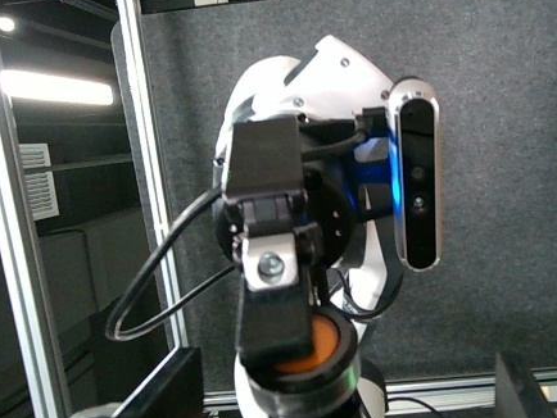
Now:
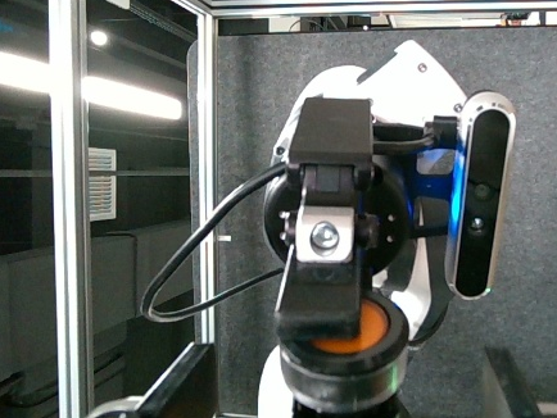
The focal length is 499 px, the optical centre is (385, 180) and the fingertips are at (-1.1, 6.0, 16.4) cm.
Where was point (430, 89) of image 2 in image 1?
[355, 81]
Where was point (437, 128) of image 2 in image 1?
[367, 121]
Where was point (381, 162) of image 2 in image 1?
[318, 165]
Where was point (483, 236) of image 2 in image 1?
[425, 213]
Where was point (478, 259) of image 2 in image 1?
[424, 234]
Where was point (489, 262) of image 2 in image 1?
[435, 236]
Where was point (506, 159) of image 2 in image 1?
[435, 141]
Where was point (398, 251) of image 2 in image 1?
[349, 240]
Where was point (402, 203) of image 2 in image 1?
[344, 198]
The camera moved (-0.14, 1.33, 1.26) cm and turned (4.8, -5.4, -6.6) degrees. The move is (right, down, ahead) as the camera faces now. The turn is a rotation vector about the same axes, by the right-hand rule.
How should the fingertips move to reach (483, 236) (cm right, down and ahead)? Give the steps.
Match in image 1: (425, 213)
Lens distortion: small
Corrected for the turn = (425, 213) rotated by (-4.8, 5.4, 6.6) degrees = (467, 263)
Disparity in y = 263 − 236 = 27 px
Pixels from centre = 263 − 180 = 83 px
Depth = (focal length × move down − pixels from centre × move ahead) / disparity = (499 × 1.33 − 83 × 1.26) / 27 = (663.67 − 104.58) / 27 = 559.09 / 27 = 20.7 cm
Right of the camera = (x − centre x) × depth / focal length = (483 − 385) × 20.7 / 499 = 4.1 cm
Down from the camera = (y − centre y) × depth / focal length = (236 − 180) × 20.7 / 499 = 2.3 cm
From the fingertips = (right, down, depth) − fingertips = (4.1, 2.3, 20.7) − (-1.1, 6.0, 16.4) = (5.2, -3.7, 4.3) cm
Would closing now pinch that exact spot? no
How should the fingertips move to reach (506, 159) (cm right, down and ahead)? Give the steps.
Match in image 1: (435, 141)
Lens distortion: small
Corrected for the turn = (435, 141) rotated by (-4.8, 5.4, 6.6) degrees = (485, 191)
Disparity in y = 191 − 159 = 32 px
Pixels from centre = 191 − 180 = 11 px
Depth = (focal length × move down − pixels from centre × move ahead) / disparity = (499 × 1.33 − 11 × 1.26) / 32 = (663.67 − 13.86) / 32 = 649.81 / 32 = 20.3 cm
Right of the camera = (x − centre x) × depth / focal length = (506 − 385) × 20.3 / 499 = 4.9 cm
Down from the camera = (y − centre y) × depth / focal length = (159 − 180) × 20.3 / 499 = -0.9 cm
From the fingertips = (right, down, depth) − fingertips = (4.9, -0.9, 20.3) − (-1.1, 6.0, 16.4) = (6.0, -6.9, 3.9) cm
Would closing now pinch that exact spot? no
